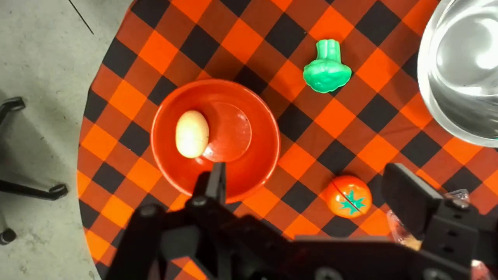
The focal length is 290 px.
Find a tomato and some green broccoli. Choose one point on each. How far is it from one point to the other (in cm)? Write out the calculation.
Tomato: at (349, 196), depth ≈ 36.8 cm
Green broccoli: at (328, 71), depth ≈ 32.2 cm
Offset in the image plane ≈ 15.5 cm
Depth offset = 36.8 - 32.2 = 4.6 cm
Straight-line distance = √(offset in the image plane² + depth offset²) = √(15.5² + 4.6²) = 16.2 cm
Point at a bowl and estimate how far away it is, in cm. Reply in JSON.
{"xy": [253, 136], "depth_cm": 39.6}
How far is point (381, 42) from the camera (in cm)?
35.7
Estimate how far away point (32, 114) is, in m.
1.12
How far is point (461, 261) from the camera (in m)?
0.08
